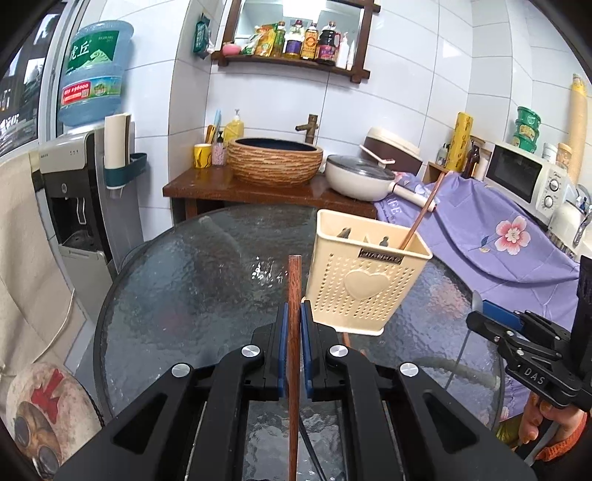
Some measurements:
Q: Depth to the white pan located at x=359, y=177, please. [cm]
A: Roughly 73.9 cm.
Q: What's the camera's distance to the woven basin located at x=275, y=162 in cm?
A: About 71.3 cm.
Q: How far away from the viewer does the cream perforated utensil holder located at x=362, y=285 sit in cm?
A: About 26.4 cm.
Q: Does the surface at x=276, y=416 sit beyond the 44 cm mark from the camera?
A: no
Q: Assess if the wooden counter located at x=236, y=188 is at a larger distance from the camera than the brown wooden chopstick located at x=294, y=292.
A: yes
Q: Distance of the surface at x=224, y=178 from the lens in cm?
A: Close to 82.7 cm.
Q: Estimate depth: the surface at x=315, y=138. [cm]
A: The camera is 106.1 cm from the surface at x=315, y=138.
